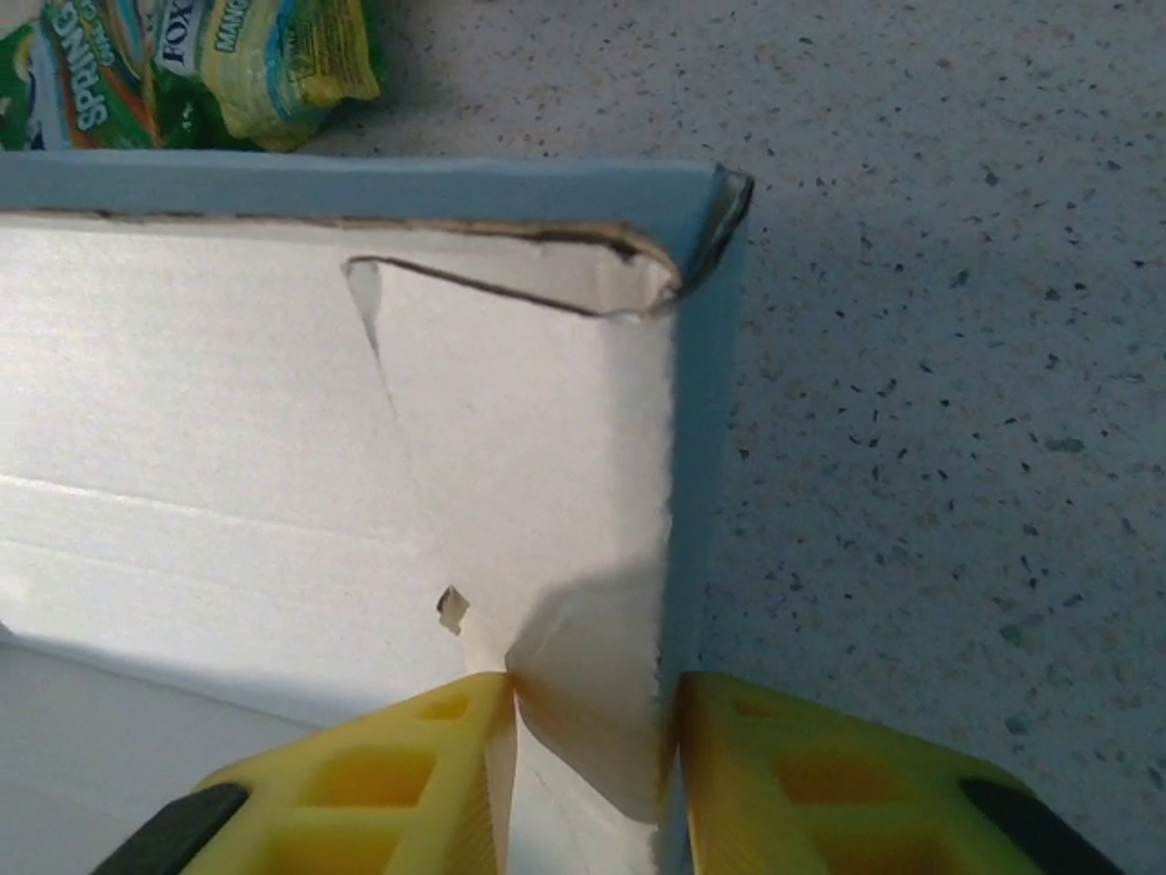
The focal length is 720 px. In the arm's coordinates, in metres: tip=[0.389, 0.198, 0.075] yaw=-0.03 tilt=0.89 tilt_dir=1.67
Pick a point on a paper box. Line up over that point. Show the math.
Paper box: at (317, 392)
Spot straight below the gripper: (596, 709)
Offset right in the picture ≈ -0.028 m
Offset up in the picture ≈ 0.035 m
Picture right, in the arm's axes = (cos(yaw), sin(yaw)) = (cos(-0.03), sin(-0.03)) = (1.000, -0.030)
Picture up, in the arm's axes = (-sin(yaw), cos(yaw)) = (0.030, 1.000)
Move = offset right × picture right + offset up × picture up = -0.028 × (1.000, -0.030) + 0.035 × (0.030, 1.000) = (-0.027, 0.036) m
Target = tip + move = (0.389, 0.198) + (-0.027, 0.036) = (0.362, 0.234) m
Length of the move = √((-0.027)² + 0.036²) = 0.045 m
Lined up before the move (within 0.02 m)? 0.045 ≥ 0.02, so no
